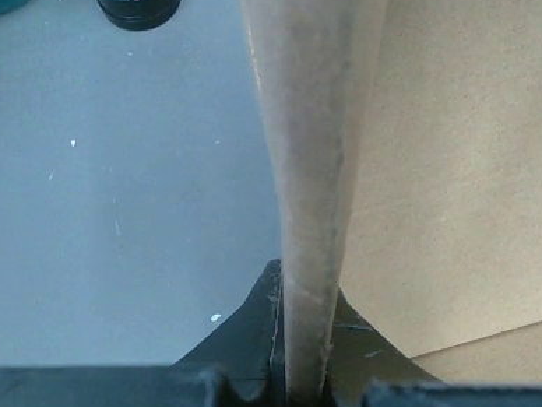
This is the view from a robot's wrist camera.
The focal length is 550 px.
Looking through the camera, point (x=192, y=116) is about 255 mm away.
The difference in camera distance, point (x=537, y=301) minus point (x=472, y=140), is 54 mm.
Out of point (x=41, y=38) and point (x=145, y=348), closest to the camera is point (x=145, y=348).
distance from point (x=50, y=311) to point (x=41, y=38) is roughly 137 mm
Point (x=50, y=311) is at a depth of 232 mm.
